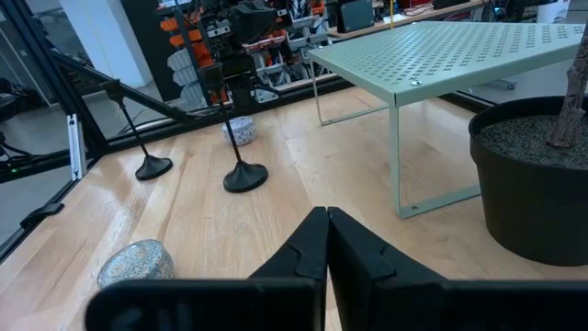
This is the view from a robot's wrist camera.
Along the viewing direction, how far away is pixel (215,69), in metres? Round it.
0.39 m from the camera.
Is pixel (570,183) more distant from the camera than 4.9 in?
yes
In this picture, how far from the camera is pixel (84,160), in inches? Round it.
Maybe 25 in.
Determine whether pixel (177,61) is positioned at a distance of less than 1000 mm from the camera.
no
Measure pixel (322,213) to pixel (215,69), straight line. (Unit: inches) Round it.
Roughly 13 in in a straight line.
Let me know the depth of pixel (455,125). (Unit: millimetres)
Around 462 mm.
